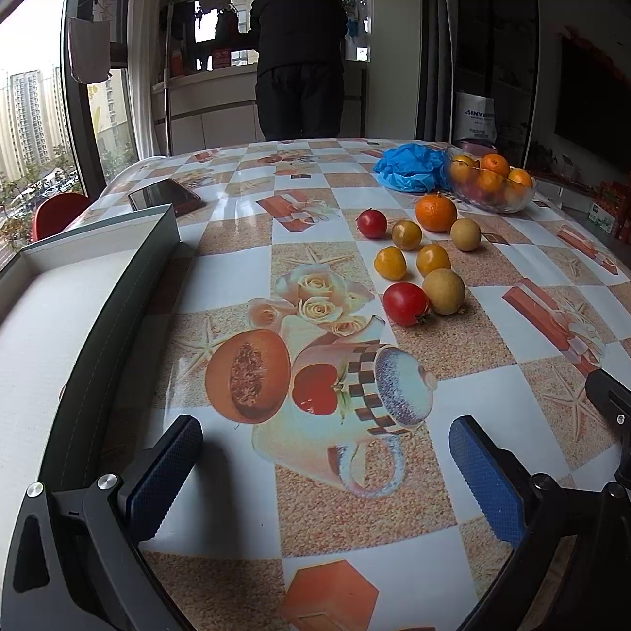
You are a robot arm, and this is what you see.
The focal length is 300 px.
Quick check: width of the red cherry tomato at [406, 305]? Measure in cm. 2.4 centimetres
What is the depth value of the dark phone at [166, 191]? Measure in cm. 31.8 centimetres
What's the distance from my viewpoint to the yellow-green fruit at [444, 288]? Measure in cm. 14.9 centimetres
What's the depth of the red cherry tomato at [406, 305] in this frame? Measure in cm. 14.5 centimetres
